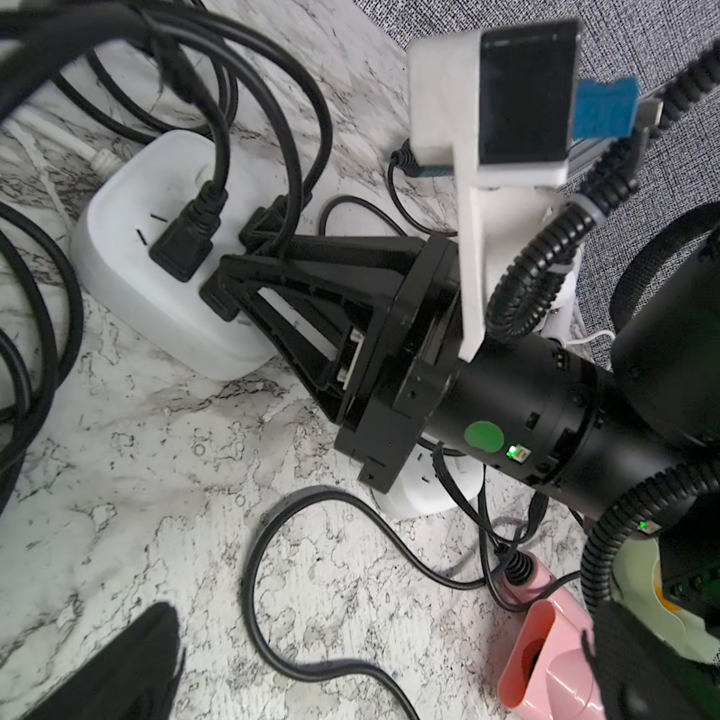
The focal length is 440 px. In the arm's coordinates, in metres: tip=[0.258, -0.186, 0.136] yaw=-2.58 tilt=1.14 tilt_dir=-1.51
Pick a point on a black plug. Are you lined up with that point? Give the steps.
Black plug: at (179, 250)
Where the gripper would land, going straight down: (152, 614)
Offset right in the picture ~ -0.034 m, ignoring height (the point only appears right of the landing spot because of the viewpoint)
Offset up in the picture ~ 0.119 m
Picture right, in the arm's axes = (cos(yaw), sin(yaw)) = (cos(-2.58), sin(-2.58)) = (-0.846, -0.533)
Picture up, in the arm's axes = (-sin(yaw), cos(yaw)) = (0.533, -0.846)
Move = offset right * picture right + offset up * picture up = -0.034 * (-0.846, -0.533) + 0.119 * (0.533, -0.846) = (0.092, -0.083) m
Goal = tip + move = (0.258, -0.186) + (0.092, -0.083) = (0.350, -0.269) m
Distance to move = sqrt(0.092**2 + (-0.083)**2) = 0.124 m
Lined up (within 0.02 m)? 0.124 >= 0.02, so no
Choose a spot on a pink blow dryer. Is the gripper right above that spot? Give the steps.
Pink blow dryer: at (549, 688)
Where the gripper would land, going straight down: (152, 614)
Offset right in the picture ~ 0.247 m
Offset up in the picture ~ -0.045 m
Picture right, in the arm's axes = (cos(yaw), sin(yaw)) = (cos(-2.58), sin(-2.58)) = (-0.846, -0.533)
Picture up, in the arm's axes = (-sin(yaw), cos(yaw)) = (0.533, -0.846)
Move = offset right * picture right + offset up * picture up = 0.247 * (-0.846, -0.533) + (-0.045) * (0.533, -0.846) = (-0.233, -0.094) m
Goal = tip + move = (0.258, -0.186) + (-0.233, -0.094) = (0.025, -0.280) m
Distance to move = sqrt((-0.233)**2 + (-0.094)**2) = 0.251 m
Lined up (within 0.02 m)? 0.251 >= 0.02, so no
